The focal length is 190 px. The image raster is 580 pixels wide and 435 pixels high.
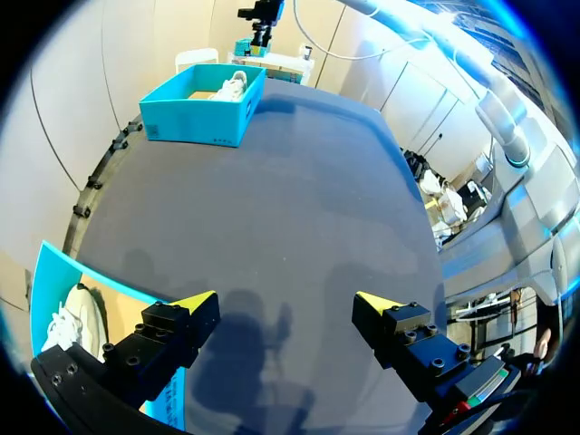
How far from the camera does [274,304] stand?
311 millimetres

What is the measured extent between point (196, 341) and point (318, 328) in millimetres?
283

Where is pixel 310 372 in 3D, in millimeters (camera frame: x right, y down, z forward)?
(39, 264, 258)

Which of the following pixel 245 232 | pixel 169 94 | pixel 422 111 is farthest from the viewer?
pixel 422 111

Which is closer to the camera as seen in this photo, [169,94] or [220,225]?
[220,225]

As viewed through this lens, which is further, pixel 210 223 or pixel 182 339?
pixel 210 223

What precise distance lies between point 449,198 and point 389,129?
1.752 m

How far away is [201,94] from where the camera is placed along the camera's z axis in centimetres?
60.4

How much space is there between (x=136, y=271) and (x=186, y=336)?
1.046ft

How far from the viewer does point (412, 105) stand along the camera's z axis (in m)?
1.589

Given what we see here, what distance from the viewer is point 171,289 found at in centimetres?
27.8

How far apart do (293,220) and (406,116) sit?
2.331m

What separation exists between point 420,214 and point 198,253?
2.114 feet

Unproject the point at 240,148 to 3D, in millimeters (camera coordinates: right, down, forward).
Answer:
(-128, -200, 481)

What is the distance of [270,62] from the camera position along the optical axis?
1298 mm

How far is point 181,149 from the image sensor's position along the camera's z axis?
439 millimetres

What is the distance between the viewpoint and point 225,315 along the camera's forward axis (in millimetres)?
282

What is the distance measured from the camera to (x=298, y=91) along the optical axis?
777 mm

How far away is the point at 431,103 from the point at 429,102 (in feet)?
0.128

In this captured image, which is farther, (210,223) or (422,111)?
(422,111)

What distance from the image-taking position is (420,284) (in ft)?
1.294

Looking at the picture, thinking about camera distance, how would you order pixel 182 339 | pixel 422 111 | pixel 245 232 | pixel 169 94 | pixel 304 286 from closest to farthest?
pixel 182 339
pixel 304 286
pixel 245 232
pixel 169 94
pixel 422 111

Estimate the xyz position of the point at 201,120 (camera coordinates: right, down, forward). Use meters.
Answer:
(-0.216, -0.253, 0.397)
